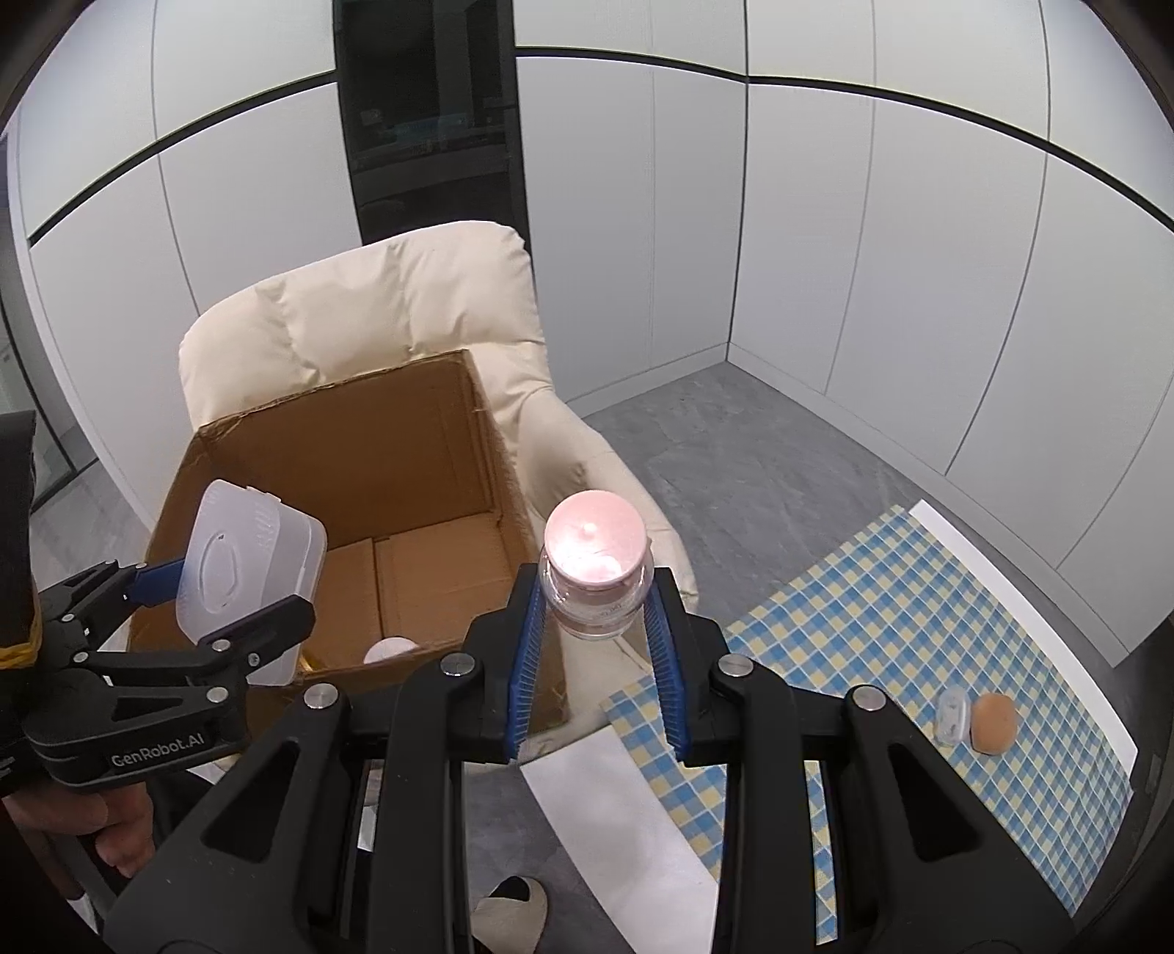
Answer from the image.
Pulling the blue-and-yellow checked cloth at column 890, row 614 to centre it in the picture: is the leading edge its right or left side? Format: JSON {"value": "left"}
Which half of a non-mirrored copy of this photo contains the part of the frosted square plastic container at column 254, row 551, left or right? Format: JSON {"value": "left"}
